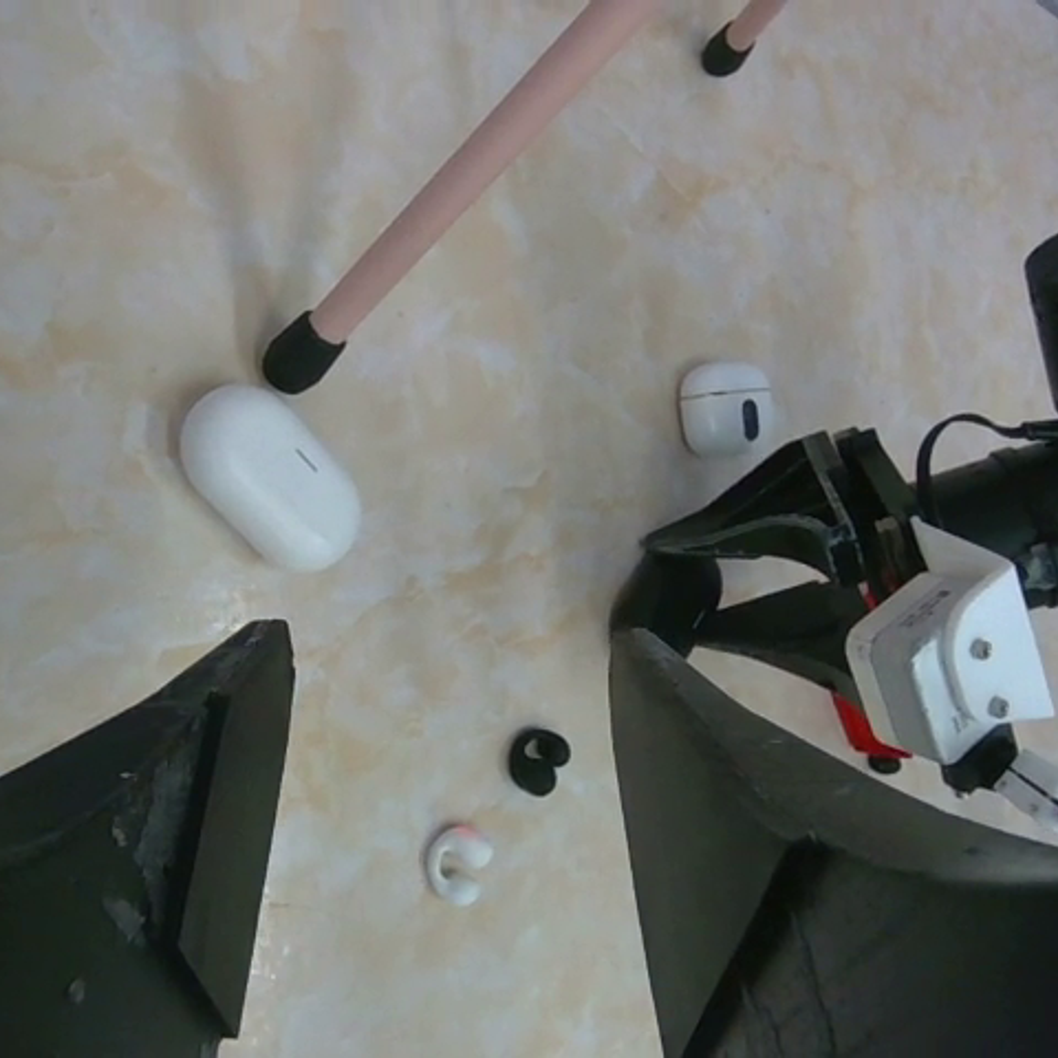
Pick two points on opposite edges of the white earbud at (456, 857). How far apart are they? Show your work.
Real size ~ 2.7 cm
Endpoints: (444, 898), (467, 824)
Size in pixels = sqrt((467 - 444)**2 + (898 - 824)**2) = 77 px
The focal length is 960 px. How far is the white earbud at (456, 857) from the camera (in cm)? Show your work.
Distance = focal length * real size / size in pixels = 960 * 2.7 / 77 = 33.7 cm
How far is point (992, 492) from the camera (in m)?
0.326
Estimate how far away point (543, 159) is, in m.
0.402
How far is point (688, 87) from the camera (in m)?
0.465
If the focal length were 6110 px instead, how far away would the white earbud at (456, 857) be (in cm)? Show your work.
Distance = focal length * real size / size in pixels = 6110 * 2.7 / 77 = 214.2 cm
